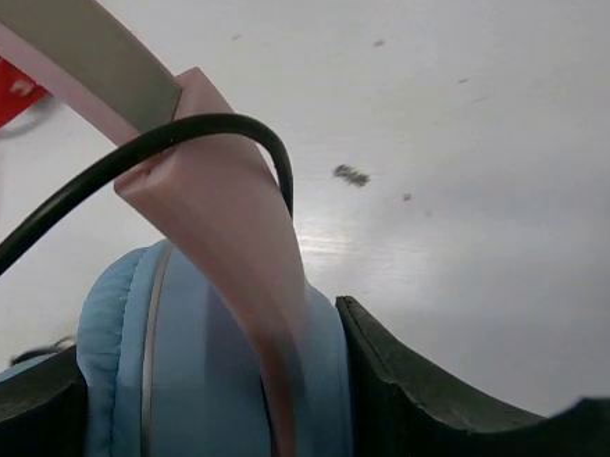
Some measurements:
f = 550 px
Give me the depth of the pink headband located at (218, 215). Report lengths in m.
0.085 m
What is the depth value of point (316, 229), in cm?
46.0 cm
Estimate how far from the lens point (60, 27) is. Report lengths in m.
0.074 m
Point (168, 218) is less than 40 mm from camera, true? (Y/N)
N
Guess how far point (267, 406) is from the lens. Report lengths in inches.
3.7 in
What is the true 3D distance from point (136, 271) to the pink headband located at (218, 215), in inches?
1.3 in
